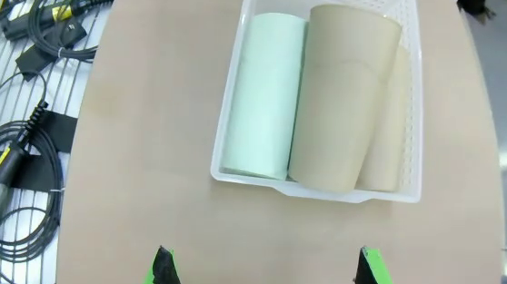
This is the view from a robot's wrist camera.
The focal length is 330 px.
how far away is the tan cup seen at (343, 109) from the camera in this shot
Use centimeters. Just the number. 27
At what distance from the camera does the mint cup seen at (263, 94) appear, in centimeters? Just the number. 30
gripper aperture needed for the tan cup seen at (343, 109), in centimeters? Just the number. 7
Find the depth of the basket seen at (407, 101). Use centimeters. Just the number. 34
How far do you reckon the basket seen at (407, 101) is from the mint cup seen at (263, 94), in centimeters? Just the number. 17
